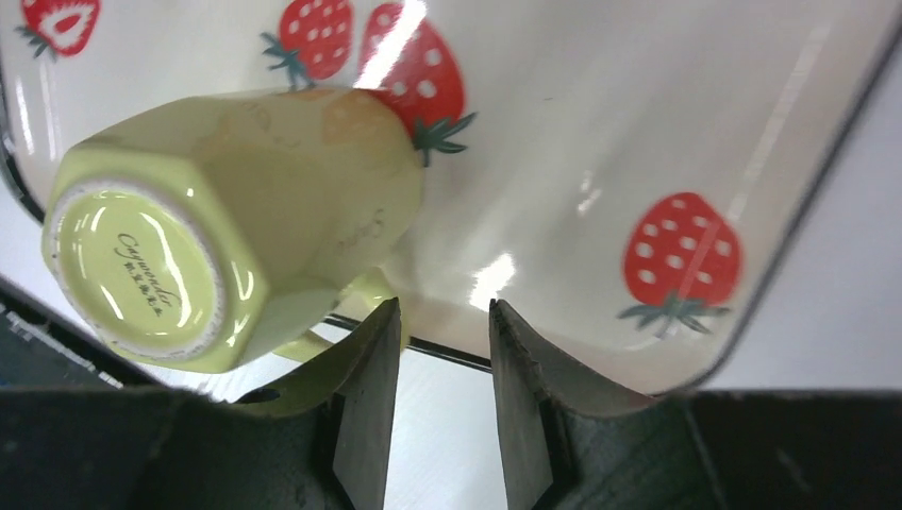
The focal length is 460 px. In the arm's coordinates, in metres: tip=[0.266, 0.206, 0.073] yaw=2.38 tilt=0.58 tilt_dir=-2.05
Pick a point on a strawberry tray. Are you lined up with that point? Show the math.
Strawberry tray: pixel (624, 124)
Going straight down, the gripper lands at: (470, 248)
Gap right in the image ~ 0.060 m
Gap up in the image ~ 0.054 m
Image right, in the arm's axes = (cos(yaw), sin(yaw)) = (cos(2.38), sin(2.38)) = (-0.724, 0.690)
Image up, in the arm's axes = (-sin(yaw), cos(yaw)) = (-0.690, -0.724)
Move = gap right * image right + gap up * image up = 0.060 * (-0.724, 0.690) + 0.054 * (-0.690, -0.724) = (-0.081, 0.002) m
Goal = tip + move = (0.266, 0.206) + (-0.081, 0.002) = (0.185, 0.208) m
Length of the move = sqrt((-0.081)**2 + 0.002**2) = 0.081 m
Lined up (within 0.02 m)? 0.081 >= 0.02, so no
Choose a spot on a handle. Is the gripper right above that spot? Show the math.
Handle: pixel (370, 287)
Going straight down, the gripper lands at: (470, 248)
Gap right in the image ~ -0.046 m
Gap up in the image ~ -0.019 m
Image right, in the arm's axes = (cos(yaw), sin(yaw)) = (cos(2.38), sin(2.38)) = (-0.724, 0.690)
Image up, in the arm's axes = (-sin(yaw), cos(yaw)) = (-0.690, -0.724)
Move = gap right * image right + gap up * image up = -0.046 * (-0.724, 0.690) + (-0.019) * (-0.690, -0.724) = (0.046, -0.018) m
Goal = tip + move = (0.266, 0.206) + (0.046, -0.018) = (0.312, 0.188) m
Length of the move = sqrt(0.046**2 + (-0.018)**2) = 0.049 m
Lined up (within 0.02 m)? 0.049 >= 0.02, so no
